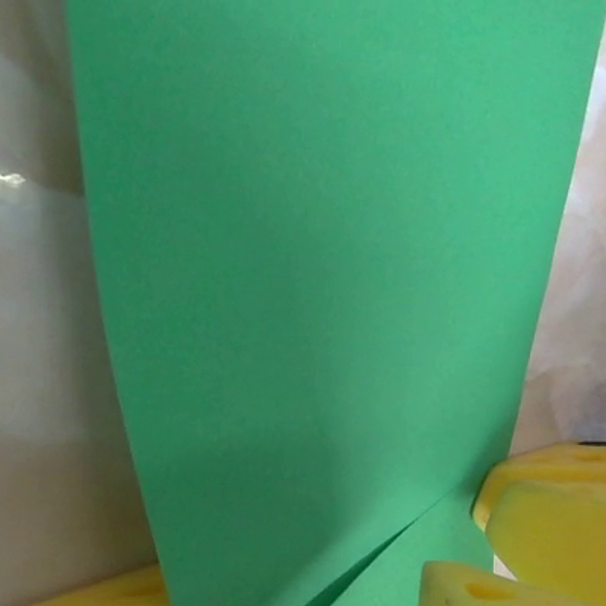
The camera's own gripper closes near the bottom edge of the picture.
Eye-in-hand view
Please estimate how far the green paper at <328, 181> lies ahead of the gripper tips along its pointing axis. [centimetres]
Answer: 1.5
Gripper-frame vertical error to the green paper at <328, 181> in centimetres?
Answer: up by 5.9
